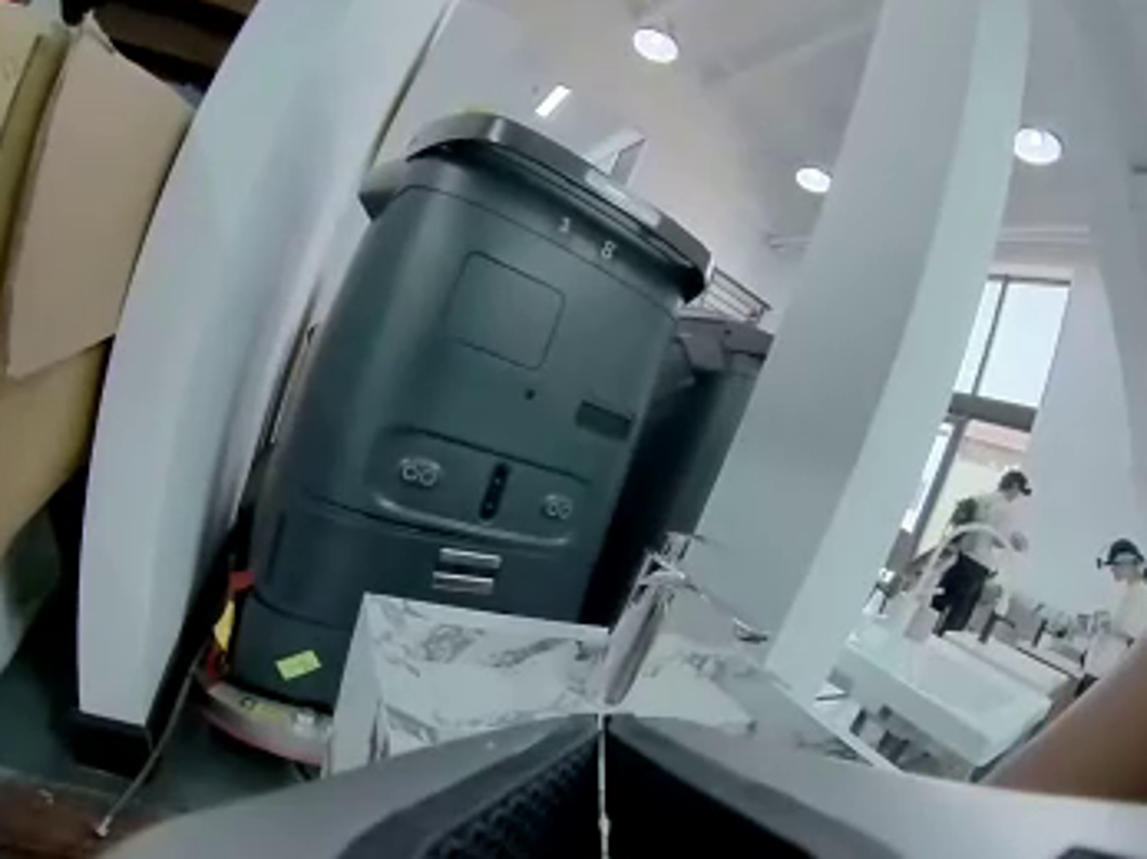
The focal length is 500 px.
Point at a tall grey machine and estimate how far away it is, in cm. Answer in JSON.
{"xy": [504, 414], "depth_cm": 70.8}
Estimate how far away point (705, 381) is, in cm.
111.0
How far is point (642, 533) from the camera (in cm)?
117.1
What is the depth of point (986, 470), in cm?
468.8
